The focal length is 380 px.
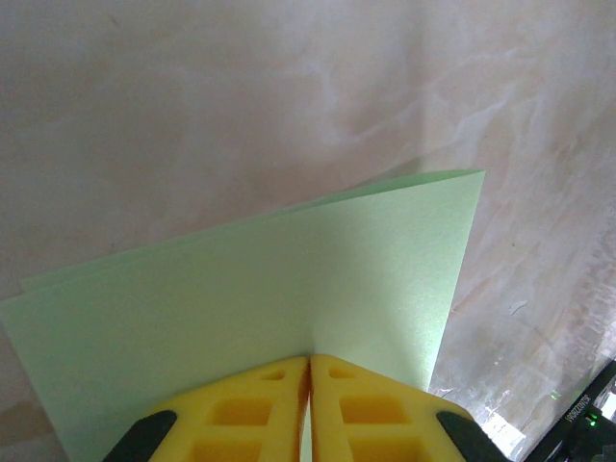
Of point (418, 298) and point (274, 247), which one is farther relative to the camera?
point (418, 298)

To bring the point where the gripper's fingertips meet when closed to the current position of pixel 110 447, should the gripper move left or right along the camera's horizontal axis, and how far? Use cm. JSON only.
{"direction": "left", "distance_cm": 3.5}

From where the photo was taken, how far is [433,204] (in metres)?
0.093

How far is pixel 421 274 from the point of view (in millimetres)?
102

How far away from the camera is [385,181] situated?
0.279 feet

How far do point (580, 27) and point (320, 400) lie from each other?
12.7 centimetres

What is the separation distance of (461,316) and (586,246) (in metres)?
0.113

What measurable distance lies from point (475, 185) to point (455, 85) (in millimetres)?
29

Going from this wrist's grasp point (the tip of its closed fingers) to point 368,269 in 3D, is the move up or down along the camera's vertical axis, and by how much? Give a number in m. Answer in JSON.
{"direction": "up", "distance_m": 0.026}

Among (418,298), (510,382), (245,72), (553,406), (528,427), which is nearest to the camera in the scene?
(245,72)

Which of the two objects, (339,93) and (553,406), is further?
(553,406)

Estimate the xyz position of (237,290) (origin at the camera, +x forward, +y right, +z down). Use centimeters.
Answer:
(7.0, -1.2, 1.0)

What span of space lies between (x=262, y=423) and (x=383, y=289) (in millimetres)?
43

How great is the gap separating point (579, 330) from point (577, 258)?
3.94 inches

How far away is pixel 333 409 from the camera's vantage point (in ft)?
0.212

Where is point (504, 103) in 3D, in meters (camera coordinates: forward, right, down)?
(0.101, 0.055, -0.035)

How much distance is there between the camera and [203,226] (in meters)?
0.063

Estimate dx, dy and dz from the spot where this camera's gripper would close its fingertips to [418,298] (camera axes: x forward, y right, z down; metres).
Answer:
(0.012, 0.032, -0.016)

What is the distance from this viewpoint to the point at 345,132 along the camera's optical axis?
0.073m

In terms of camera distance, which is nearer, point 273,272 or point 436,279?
point 273,272

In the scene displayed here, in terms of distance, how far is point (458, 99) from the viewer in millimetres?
89

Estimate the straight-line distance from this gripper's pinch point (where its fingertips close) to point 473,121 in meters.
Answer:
0.076

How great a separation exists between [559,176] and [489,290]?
5.0 cm

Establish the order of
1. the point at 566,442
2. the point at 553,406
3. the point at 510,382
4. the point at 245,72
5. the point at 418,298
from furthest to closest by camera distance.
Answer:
1. the point at 566,442
2. the point at 553,406
3. the point at 510,382
4. the point at 418,298
5. the point at 245,72

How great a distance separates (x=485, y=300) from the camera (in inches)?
5.64

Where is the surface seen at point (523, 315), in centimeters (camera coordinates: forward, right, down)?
(17.6, 10.4, 3.8)

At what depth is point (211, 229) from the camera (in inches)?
2.51
